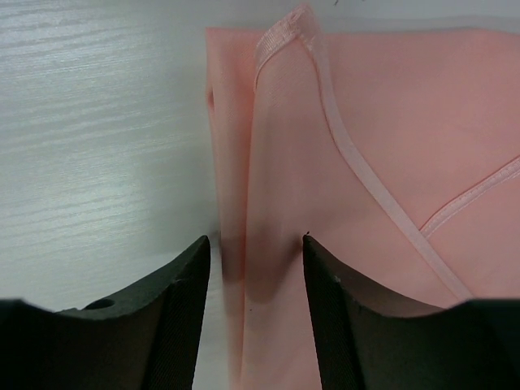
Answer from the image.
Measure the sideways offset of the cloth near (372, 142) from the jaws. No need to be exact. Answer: Right 6 cm.
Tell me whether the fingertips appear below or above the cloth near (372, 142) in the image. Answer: Below.
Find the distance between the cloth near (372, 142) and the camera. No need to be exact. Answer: ~15 cm.
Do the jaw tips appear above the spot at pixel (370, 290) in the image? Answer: Yes.
